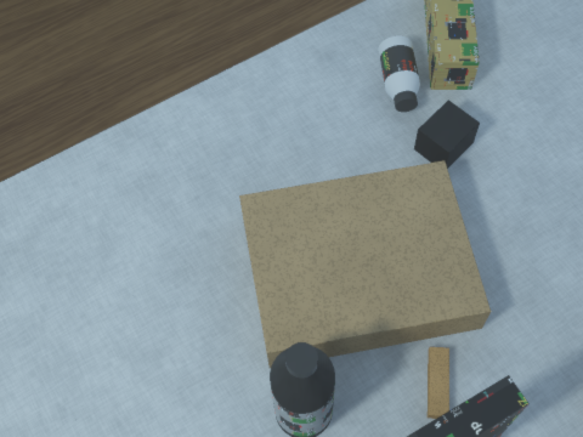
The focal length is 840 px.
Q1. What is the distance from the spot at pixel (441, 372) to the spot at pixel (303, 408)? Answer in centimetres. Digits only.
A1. 20.7

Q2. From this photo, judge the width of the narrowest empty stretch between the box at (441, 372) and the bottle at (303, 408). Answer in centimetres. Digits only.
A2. 10.5

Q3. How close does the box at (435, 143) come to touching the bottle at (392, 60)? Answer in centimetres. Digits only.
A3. 3.3

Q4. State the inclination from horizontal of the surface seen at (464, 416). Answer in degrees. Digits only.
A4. 0

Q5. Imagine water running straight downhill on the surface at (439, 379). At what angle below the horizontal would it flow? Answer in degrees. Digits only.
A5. 0

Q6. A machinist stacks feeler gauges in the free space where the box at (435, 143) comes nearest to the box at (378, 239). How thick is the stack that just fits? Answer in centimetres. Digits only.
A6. 1.8

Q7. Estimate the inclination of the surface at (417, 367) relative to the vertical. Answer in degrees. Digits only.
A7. 90

